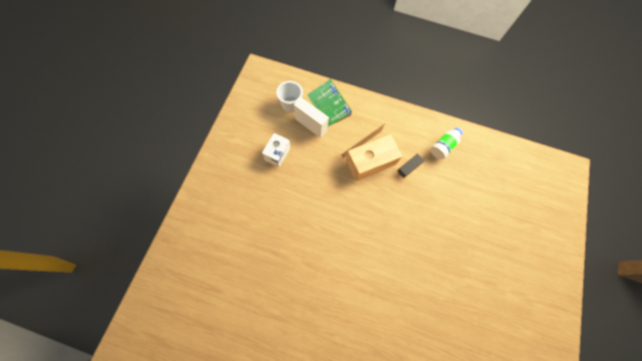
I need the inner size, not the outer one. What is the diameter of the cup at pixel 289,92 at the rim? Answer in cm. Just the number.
7.1
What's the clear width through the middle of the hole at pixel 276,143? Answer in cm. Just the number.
2.5
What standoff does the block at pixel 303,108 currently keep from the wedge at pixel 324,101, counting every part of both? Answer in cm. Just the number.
1.2
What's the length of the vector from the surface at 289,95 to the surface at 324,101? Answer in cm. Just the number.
11.6
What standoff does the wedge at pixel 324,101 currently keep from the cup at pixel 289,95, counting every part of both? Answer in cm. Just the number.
3.4
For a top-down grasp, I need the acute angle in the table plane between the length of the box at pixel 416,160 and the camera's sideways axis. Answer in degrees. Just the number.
39
